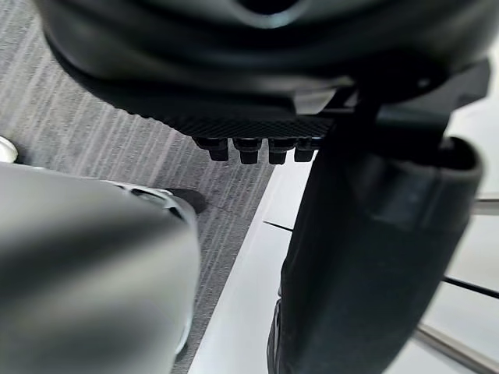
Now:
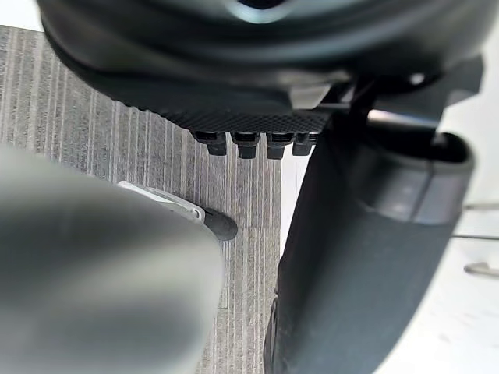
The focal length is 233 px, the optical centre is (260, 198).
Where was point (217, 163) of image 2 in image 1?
hidden
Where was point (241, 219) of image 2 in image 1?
[214, 196]
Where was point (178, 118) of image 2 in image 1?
on the gripper
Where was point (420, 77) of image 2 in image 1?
moved
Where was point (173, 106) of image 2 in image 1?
on the gripper
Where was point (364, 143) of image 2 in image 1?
on the gripper
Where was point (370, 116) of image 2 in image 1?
moved
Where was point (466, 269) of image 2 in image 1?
hidden
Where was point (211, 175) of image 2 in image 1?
hidden
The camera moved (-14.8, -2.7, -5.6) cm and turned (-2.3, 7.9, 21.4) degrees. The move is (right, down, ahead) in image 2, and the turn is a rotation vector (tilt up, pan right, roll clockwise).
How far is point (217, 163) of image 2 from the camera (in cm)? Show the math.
Same point in image 1: hidden, so can't triangulate
Depth ≈ 64.1 cm
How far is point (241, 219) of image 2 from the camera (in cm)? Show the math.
Same point in image 1: (214, 196)
Lens distortion: small
Corrected for the turn = (214, 196) rotated by (2.3, -7.9, -21.4) degrees = (181, 210)
Shift in x = 181 − 241 = -60 px
Pixels from centre = 181 − 260 = -79 px
Depth = (focal length × move right − pixels from centre × move ahead) / shift = (233 × (-14.8) − (-79) × (-5.6)) / (-60) = (-3448.4 − 442.4) / (-60) = -3890.8 / (-60) = 64.8 cm
